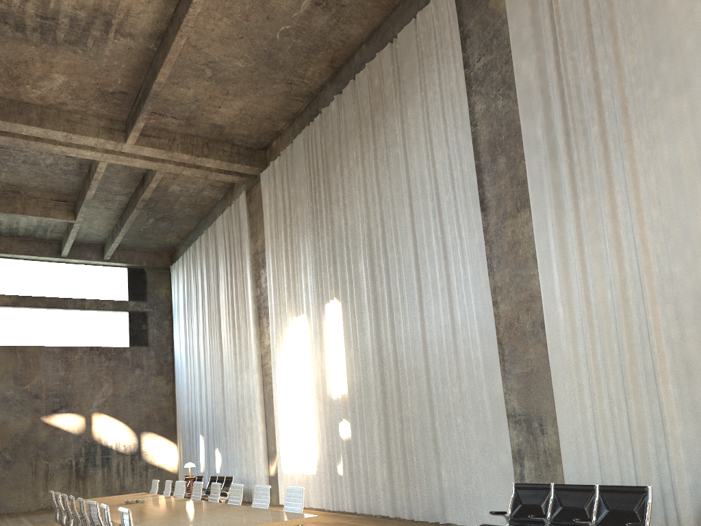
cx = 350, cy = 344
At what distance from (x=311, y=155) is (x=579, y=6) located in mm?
7117

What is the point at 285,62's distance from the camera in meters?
12.5

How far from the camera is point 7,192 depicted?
686 inches

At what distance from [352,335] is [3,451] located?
14519mm

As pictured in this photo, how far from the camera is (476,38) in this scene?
938 cm

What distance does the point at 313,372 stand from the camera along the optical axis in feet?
44.1

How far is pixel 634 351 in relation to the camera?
6911 millimetres

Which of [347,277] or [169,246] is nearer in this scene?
[347,277]

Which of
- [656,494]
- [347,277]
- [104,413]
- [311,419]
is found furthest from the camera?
[104,413]

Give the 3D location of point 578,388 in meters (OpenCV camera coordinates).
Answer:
(2.85, 0.55, 7.51)

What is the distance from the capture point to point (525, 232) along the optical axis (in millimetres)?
8493

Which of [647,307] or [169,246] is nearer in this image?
[647,307]

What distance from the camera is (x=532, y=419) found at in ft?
27.4

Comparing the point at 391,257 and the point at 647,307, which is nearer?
the point at 647,307

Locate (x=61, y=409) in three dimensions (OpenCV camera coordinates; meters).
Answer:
(-10.13, 2.29, 21.08)

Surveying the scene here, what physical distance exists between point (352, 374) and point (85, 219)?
1269cm

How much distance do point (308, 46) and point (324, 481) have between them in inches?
353

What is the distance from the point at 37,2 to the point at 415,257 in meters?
7.85

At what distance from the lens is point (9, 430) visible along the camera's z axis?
20.1 meters

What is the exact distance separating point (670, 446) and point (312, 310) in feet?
27.6

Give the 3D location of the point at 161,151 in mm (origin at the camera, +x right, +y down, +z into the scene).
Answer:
(-4613, -4711, 14715)

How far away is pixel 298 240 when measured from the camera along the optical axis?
1411cm

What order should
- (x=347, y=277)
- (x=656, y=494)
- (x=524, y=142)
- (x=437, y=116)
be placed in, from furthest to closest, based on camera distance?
(x=347, y=277), (x=437, y=116), (x=524, y=142), (x=656, y=494)
